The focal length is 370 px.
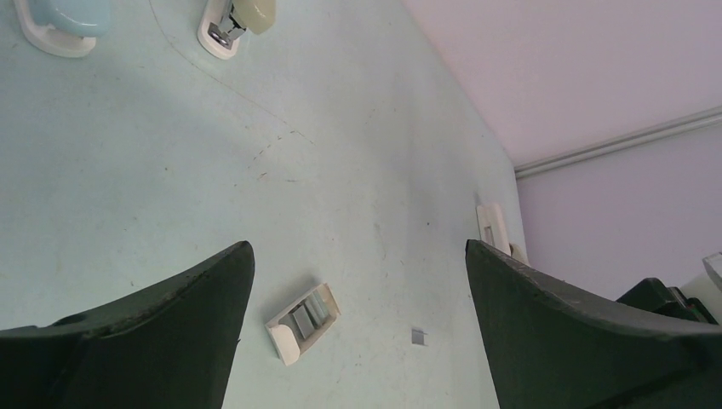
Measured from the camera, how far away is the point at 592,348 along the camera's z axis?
0.223 feet

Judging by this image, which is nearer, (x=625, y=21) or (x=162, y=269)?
(x=162, y=269)

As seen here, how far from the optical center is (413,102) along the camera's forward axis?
0.557 m

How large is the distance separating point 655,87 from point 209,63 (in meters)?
0.867

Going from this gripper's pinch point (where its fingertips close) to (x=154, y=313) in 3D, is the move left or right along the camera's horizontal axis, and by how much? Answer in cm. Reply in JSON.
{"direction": "left", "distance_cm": 4.4}

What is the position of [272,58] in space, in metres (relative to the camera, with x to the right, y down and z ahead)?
(-0.082, -0.133, 0.330)

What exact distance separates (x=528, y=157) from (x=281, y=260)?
0.874 meters

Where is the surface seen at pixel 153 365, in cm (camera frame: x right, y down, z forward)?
(-4.5, 3.5, 7.9)

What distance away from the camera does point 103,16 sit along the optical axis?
18.3 cm

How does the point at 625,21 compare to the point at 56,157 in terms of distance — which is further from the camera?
the point at 625,21

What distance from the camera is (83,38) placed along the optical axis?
19.9 centimetres

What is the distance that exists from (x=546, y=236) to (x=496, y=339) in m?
0.910

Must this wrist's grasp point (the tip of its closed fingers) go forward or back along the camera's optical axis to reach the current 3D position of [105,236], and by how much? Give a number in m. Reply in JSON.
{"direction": "forward", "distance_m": 0.042}

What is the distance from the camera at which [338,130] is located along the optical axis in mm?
385

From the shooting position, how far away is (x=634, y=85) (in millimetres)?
740

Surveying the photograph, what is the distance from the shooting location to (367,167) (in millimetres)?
412

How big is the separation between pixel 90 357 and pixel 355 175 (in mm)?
336

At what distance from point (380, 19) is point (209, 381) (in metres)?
0.544

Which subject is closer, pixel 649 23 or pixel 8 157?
pixel 8 157

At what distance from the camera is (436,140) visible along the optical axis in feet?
1.955

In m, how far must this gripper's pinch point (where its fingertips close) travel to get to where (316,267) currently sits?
0.169

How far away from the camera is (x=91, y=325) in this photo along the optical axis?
6.8cm

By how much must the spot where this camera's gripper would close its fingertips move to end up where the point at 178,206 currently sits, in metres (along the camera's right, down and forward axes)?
(-0.113, -0.017, 0.078)

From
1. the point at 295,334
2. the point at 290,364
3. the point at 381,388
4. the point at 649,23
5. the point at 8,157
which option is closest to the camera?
the point at 8,157

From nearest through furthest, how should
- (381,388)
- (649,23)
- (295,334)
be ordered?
1. (295,334)
2. (381,388)
3. (649,23)

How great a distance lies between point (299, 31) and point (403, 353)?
349 mm

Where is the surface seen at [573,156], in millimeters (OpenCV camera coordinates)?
(544, -128, 939)
